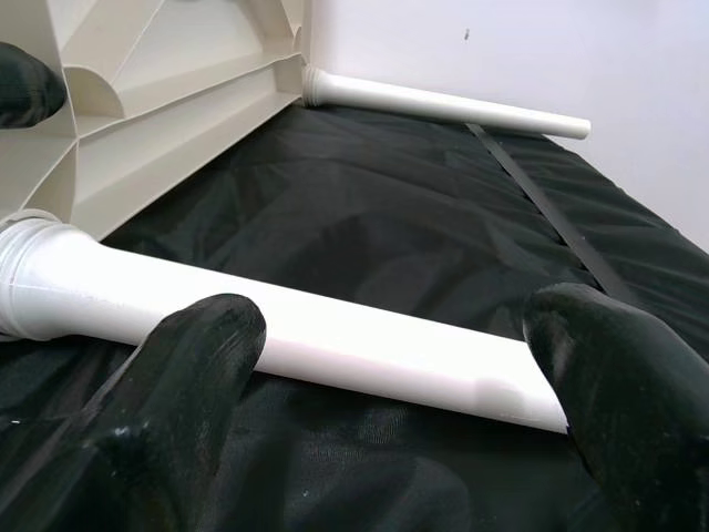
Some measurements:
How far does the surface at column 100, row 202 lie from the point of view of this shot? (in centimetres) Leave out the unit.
21.5

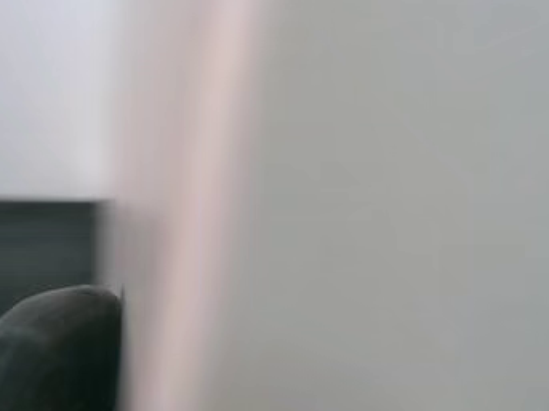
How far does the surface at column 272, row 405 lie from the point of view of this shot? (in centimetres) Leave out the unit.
6.0

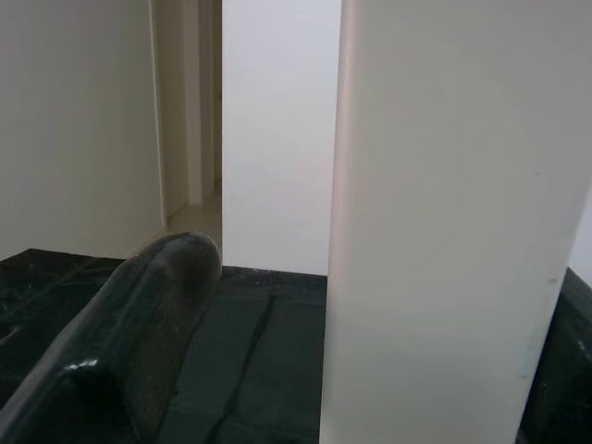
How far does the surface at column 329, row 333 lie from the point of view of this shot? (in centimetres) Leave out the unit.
7.3

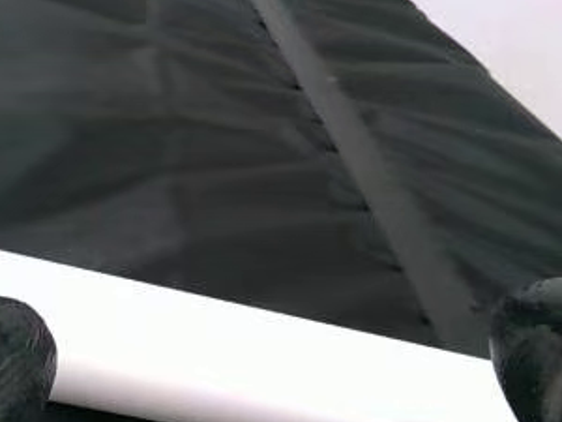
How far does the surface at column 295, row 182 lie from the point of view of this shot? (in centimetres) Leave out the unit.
24.0

